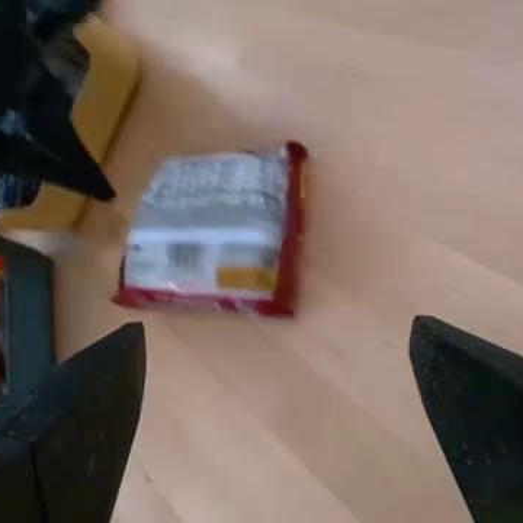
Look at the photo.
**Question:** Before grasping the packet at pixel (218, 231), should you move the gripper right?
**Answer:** no

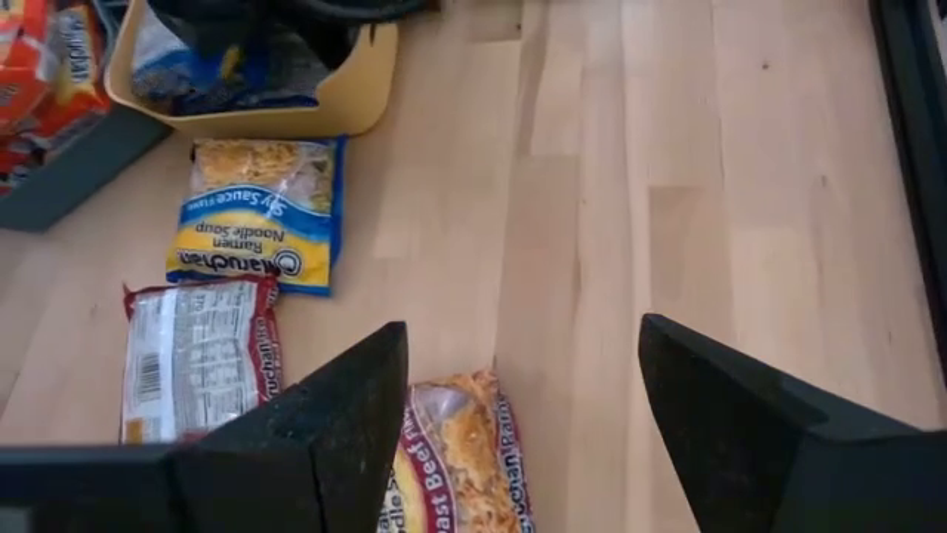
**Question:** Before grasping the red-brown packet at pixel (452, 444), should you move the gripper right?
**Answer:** no

